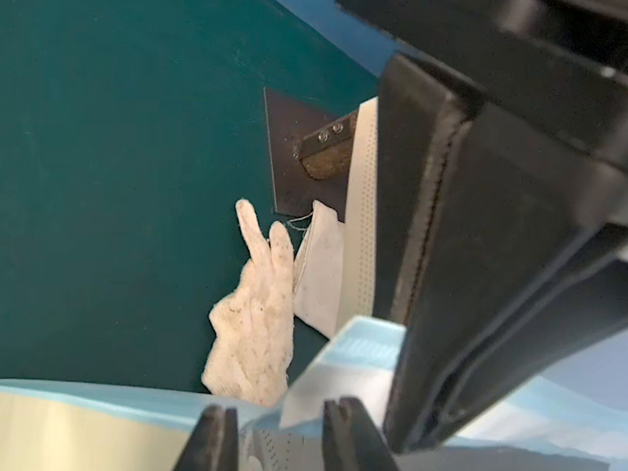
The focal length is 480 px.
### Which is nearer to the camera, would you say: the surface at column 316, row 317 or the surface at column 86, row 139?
The surface at column 86, row 139.

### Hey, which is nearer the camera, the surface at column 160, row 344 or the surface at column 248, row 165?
The surface at column 160, row 344.

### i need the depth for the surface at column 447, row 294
Approx. 92 millimeters.

